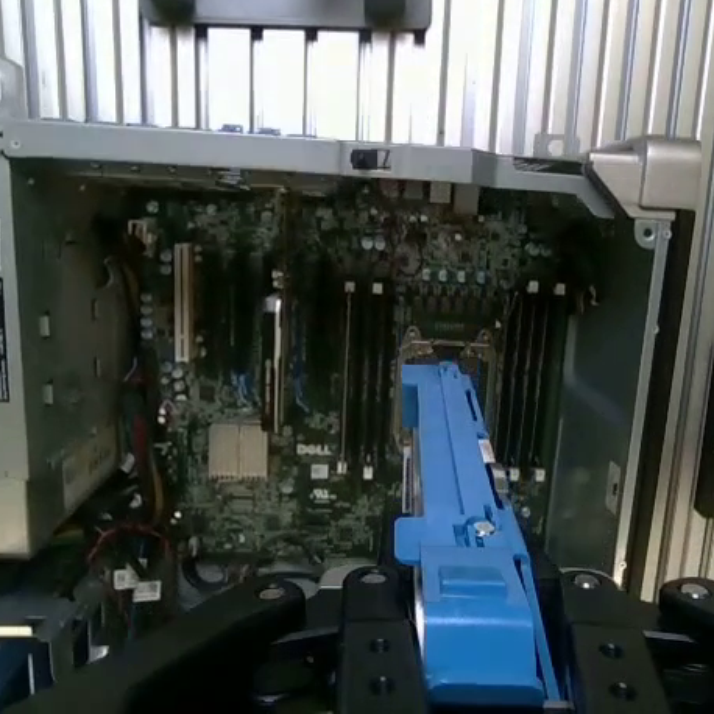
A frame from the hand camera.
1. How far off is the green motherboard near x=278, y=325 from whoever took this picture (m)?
0.398
